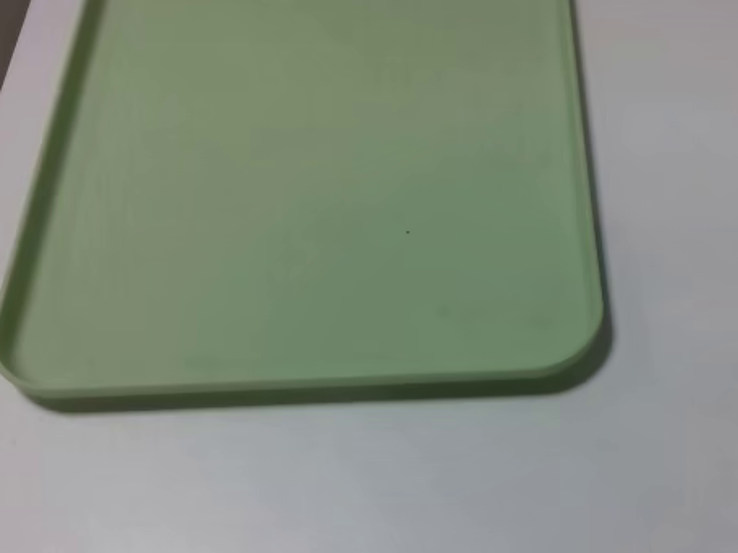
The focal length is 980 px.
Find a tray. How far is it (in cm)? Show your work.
Pixel: (311, 183)
Endpoints: (29, 200), (594, 200)
Size in pixels = 594 − 29 = 565 px
Actual size ≈ 25.7 cm
Depth = focal length × actual size / size in pixels = 980 × 25.7 / 565 = 44.6 cm
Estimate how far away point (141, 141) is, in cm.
47.7
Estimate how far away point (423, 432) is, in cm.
38.5
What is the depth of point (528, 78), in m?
0.49
